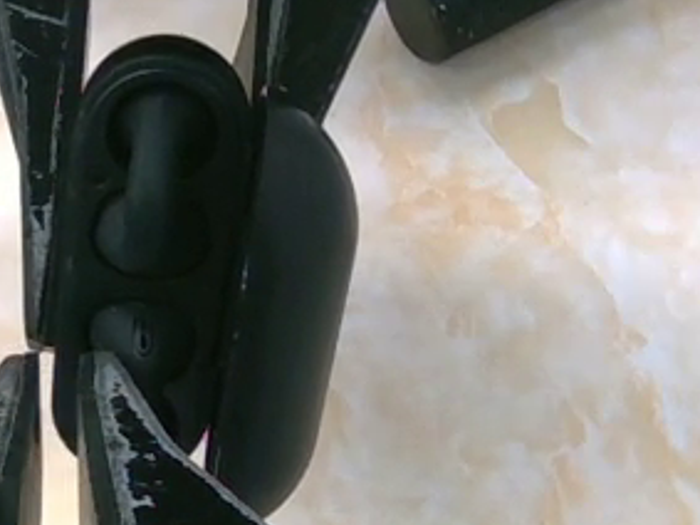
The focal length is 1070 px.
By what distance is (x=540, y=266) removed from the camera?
37.0 centimetres

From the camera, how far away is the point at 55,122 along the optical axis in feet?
0.479

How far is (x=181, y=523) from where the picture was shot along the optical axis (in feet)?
0.289

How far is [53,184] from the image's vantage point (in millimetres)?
149

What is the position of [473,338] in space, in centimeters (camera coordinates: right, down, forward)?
(3.6, 2.4, 35.8)

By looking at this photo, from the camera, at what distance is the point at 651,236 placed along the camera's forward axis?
1.235 feet

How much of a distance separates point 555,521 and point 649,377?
0.055 m

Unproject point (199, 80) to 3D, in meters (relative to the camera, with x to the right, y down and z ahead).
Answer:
(-0.020, -0.023, 0.137)

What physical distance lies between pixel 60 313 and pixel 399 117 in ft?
0.853

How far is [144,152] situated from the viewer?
0.445 feet

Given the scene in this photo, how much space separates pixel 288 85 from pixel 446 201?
233mm

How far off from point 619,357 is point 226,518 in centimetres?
28.1

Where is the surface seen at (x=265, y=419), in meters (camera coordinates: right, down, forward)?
(-0.011, 0.020, 0.140)

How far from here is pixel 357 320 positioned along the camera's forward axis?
358 millimetres

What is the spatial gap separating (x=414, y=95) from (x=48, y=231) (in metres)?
0.262

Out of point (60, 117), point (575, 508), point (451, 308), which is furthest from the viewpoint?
point (451, 308)

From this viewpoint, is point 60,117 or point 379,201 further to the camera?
point 379,201

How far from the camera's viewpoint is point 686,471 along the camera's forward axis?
1.122ft

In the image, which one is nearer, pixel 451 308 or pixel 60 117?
pixel 60 117

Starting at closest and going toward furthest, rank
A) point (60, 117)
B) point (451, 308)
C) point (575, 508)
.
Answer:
point (60, 117), point (575, 508), point (451, 308)

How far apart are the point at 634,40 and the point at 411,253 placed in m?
0.117

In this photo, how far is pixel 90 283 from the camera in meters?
0.143
